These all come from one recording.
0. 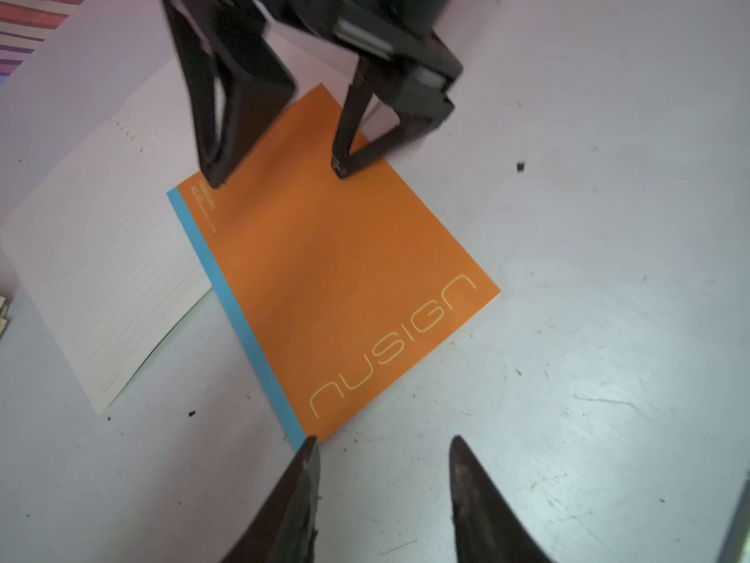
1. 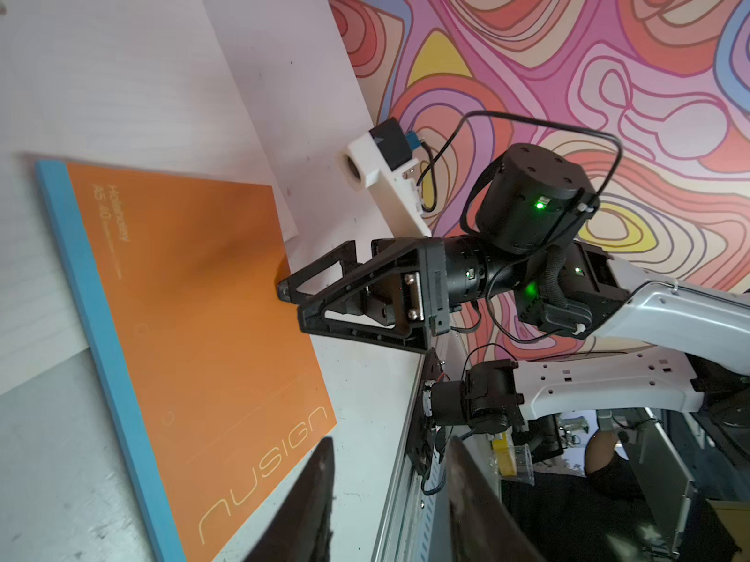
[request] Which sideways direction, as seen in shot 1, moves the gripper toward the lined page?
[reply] left
